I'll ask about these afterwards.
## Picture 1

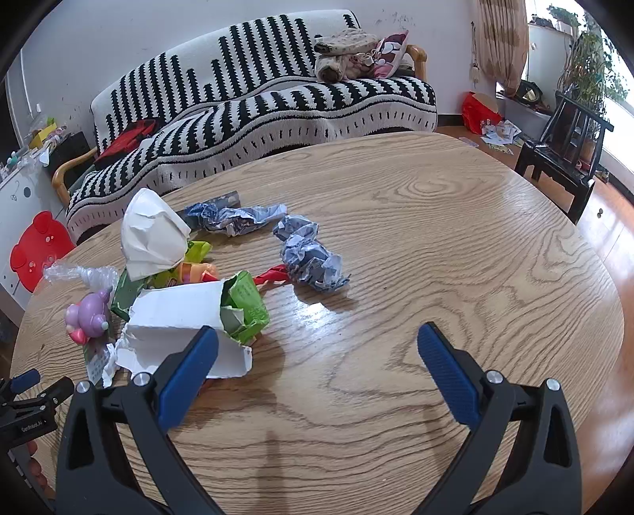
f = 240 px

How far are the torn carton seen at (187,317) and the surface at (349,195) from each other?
Roughly 23.1 cm
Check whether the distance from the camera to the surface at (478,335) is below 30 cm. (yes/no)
Yes
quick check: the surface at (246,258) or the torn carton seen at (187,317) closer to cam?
The torn carton seen at (187,317)
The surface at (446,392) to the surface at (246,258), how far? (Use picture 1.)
Roughly 21.5 cm
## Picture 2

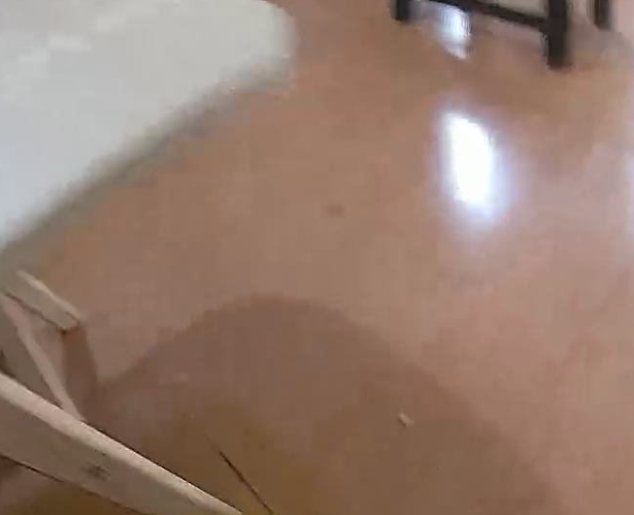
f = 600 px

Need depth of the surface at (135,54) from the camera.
Roughly 26.8 cm
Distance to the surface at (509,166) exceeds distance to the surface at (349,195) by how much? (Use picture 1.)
Roughly 84.3 cm
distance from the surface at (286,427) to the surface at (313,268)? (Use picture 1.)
Roughly 12.0 cm
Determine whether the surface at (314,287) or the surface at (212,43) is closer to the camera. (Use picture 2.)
The surface at (212,43)
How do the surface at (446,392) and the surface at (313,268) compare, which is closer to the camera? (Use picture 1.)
The surface at (446,392)
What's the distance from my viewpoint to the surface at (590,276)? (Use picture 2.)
Roughly 72.0 cm
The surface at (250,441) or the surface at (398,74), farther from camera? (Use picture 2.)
The surface at (398,74)
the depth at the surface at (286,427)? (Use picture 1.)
Roughly 13.4 cm
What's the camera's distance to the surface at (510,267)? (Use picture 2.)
Roughly 74.3 cm
